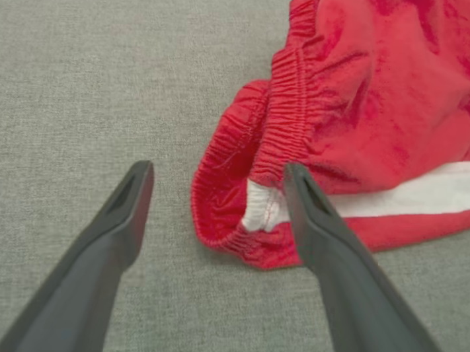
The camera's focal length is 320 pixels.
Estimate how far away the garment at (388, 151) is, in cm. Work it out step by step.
Physical size: about 15.4 cm
Edge pixels: (290, 5), (444, 234)
Size in pixels = sqrt((444 - 290)^2 + (234 - 5)^2) = 276 px
Depth = focal length * physical size / size in pixels = 320 * 15.4 / 276 = 17.9 cm
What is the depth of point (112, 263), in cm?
7.6
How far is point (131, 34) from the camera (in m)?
0.240
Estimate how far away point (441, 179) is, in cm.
18.1
